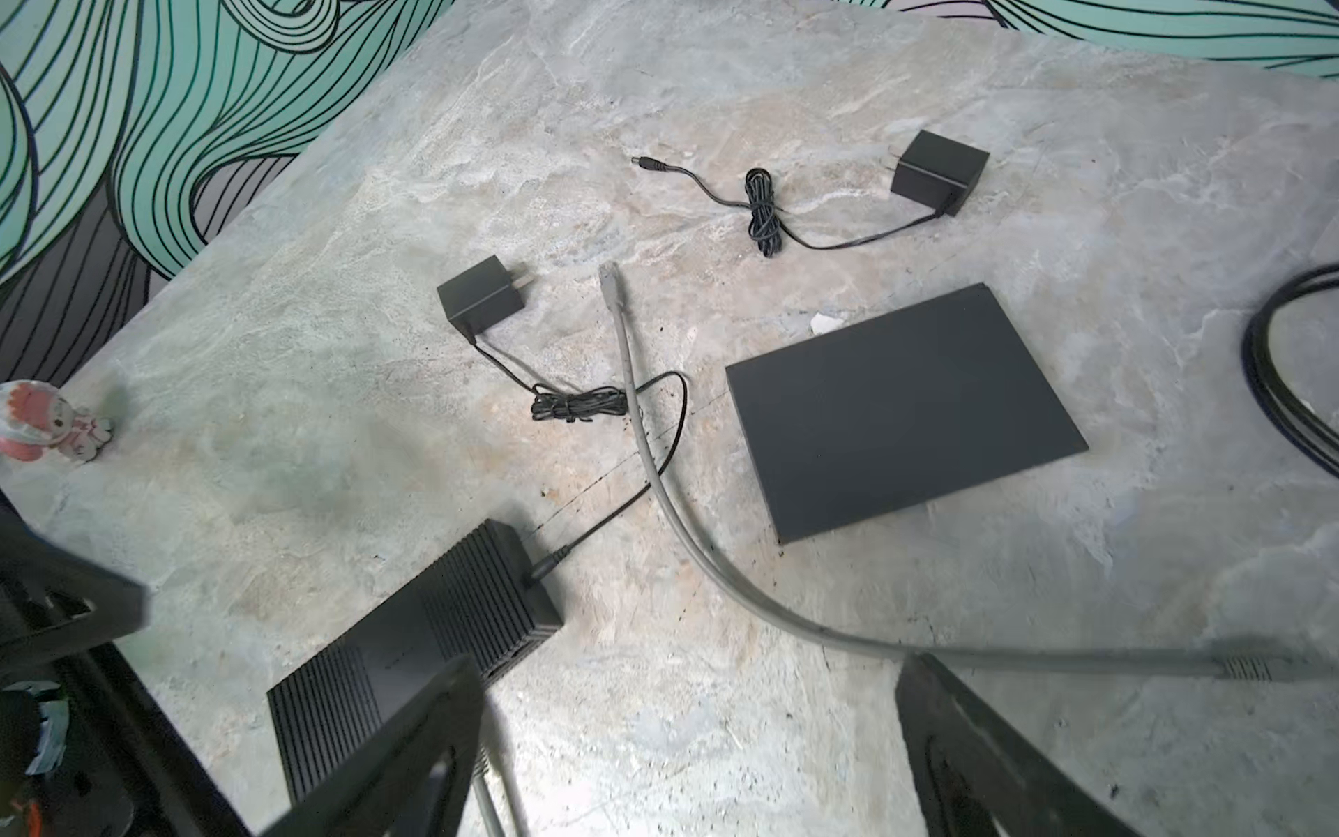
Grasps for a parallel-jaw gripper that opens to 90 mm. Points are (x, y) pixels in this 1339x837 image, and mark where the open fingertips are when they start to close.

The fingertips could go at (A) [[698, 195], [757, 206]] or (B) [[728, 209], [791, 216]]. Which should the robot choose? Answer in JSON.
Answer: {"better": "B", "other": "finger_hits_object"}

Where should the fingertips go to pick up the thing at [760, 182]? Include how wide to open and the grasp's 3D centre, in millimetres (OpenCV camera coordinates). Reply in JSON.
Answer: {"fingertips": [[734, 223], [789, 211]], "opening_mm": 40, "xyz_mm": [53, -133, 347]}

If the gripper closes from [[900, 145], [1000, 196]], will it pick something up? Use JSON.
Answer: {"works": true}

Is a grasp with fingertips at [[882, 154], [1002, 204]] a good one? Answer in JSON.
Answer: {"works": true}

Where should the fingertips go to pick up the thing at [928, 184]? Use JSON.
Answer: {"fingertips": [[877, 183], [988, 206]]}

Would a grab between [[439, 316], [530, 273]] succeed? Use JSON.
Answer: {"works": true}

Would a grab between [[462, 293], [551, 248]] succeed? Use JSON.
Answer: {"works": false, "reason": "finger_hits_object"}

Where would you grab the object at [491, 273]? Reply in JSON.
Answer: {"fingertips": [[452, 347], [531, 279]]}

